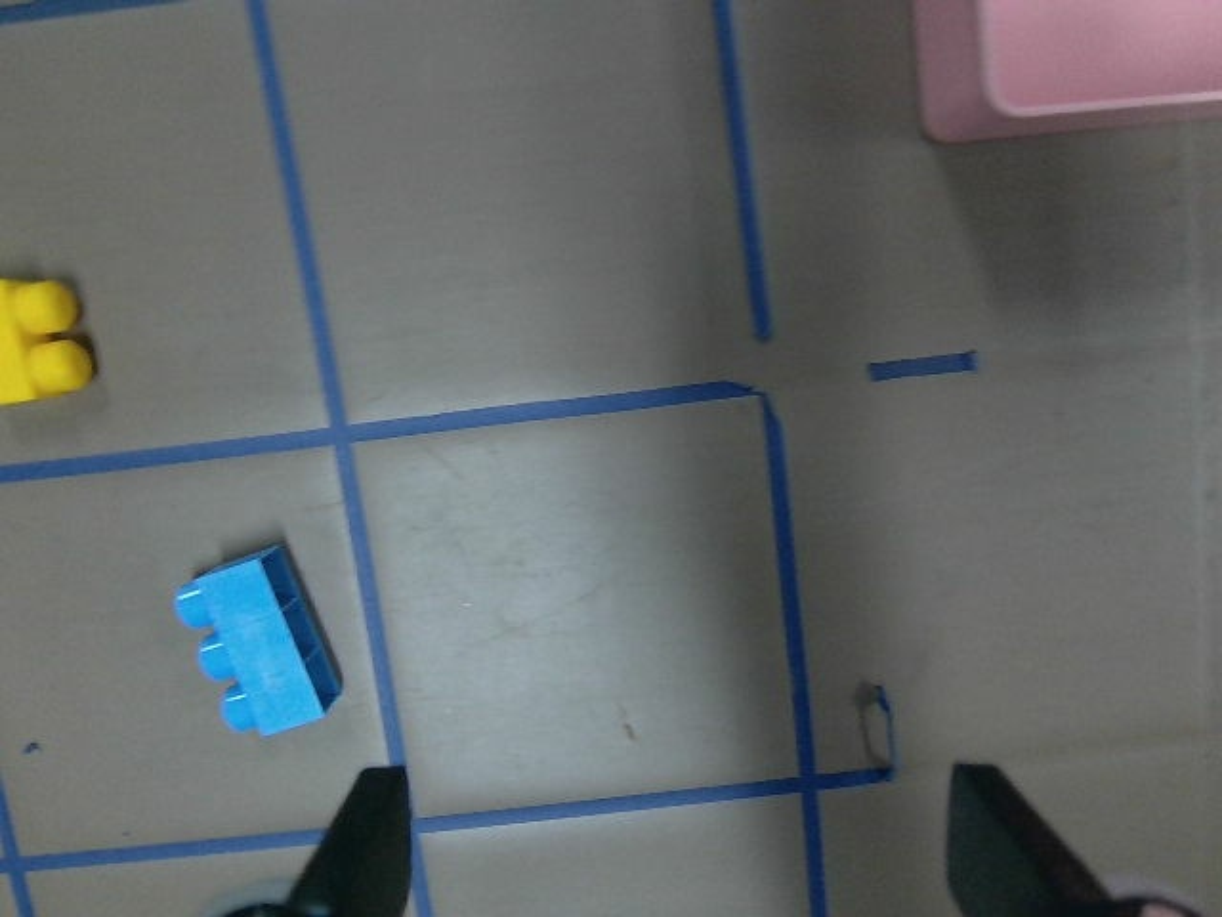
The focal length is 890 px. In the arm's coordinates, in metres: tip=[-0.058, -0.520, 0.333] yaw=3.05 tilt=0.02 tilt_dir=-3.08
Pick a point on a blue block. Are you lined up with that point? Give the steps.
Blue block: at (264, 648)
Spot straight below the gripper: (631, 497)
Offset right in the image ≈ -0.201 m
Offset up in the image ≈ -0.074 m
Image right, in the arm's axes = (cos(yaw), sin(yaw)) = (cos(3.05), sin(3.05)) = (-0.996, 0.091)
Image up, in the arm's axes = (-sin(yaw), cos(yaw)) = (-0.091, -0.996)
Move = offset right × image right + offset up × image up = -0.201 × (-0.996, 0.091) + (-0.074) × (-0.091, -0.996) = (0.207, 0.055) m
New position = tip + move = (-0.058, -0.520) + (0.207, 0.055) = (0.149, -0.465) m
Distance to move = √(0.207² + 0.055²) = 0.214 m
Lined up (within 0.02 m)? 0.214 ≥ 0.02, so no
